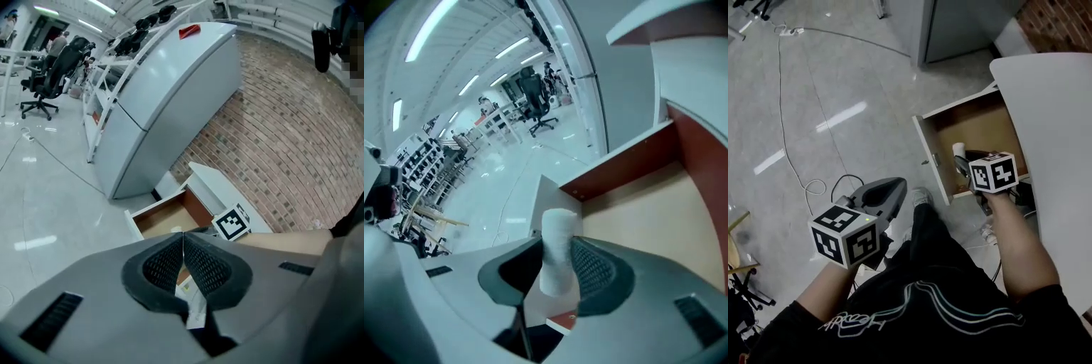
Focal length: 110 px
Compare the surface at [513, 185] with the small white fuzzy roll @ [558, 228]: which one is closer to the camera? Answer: small white fuzzy roll @ [558, 228]
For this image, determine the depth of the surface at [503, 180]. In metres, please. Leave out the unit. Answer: 1.704
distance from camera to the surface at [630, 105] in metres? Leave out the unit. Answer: 0.380
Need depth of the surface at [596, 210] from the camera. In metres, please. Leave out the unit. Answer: 0.292
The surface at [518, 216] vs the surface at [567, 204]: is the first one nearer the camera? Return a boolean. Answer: false
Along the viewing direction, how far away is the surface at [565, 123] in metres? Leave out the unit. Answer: 1.979
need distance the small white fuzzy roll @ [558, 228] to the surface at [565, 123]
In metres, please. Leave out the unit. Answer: 2.278
